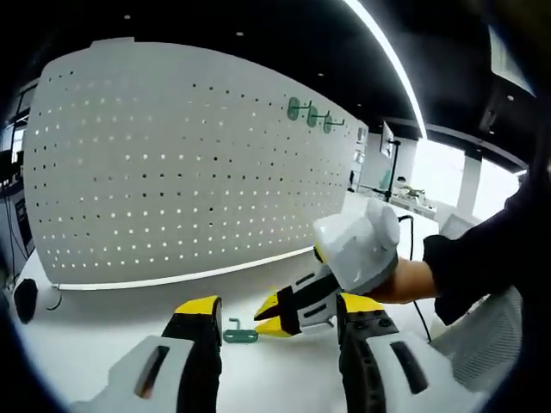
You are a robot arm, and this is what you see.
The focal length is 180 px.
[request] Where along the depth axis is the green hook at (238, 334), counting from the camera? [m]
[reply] 0.188 m
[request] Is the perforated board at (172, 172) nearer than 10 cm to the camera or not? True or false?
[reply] false
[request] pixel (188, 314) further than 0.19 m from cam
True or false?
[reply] false
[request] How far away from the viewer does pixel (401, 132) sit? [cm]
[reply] 401.3 cm
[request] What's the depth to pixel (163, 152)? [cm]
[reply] 19.6 cm
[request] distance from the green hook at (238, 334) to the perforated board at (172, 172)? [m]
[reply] 0.227 m
